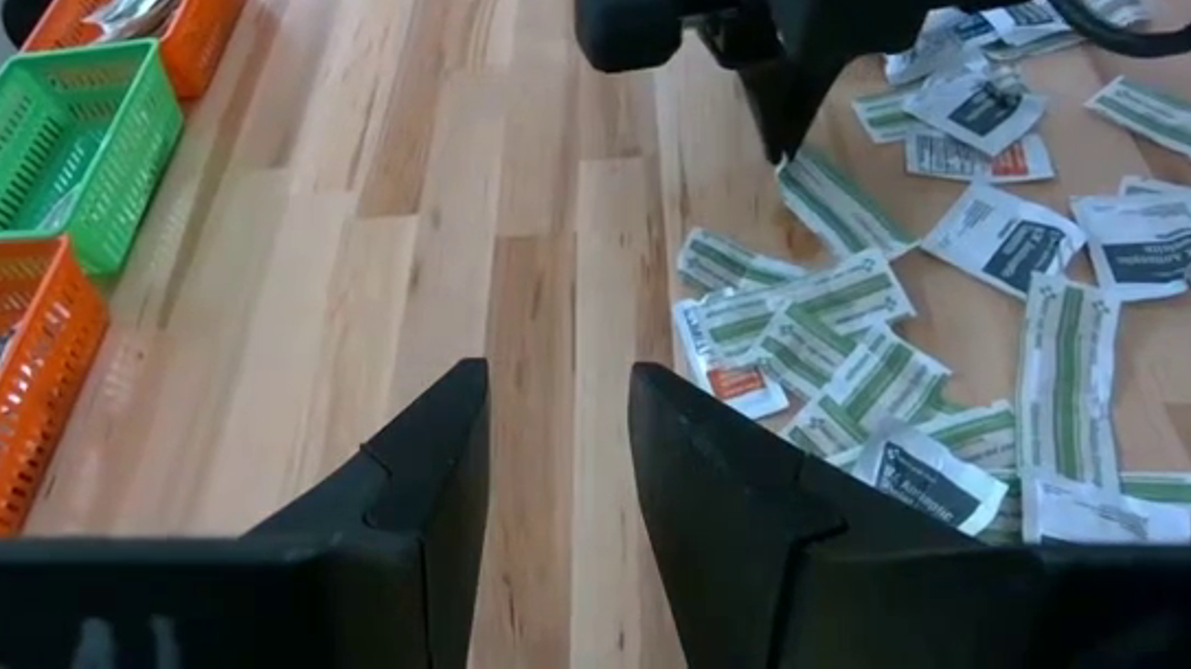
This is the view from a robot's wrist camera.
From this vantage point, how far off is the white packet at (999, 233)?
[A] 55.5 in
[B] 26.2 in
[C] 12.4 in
C

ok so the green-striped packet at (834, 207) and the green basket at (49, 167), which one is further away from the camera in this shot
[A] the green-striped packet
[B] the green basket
B

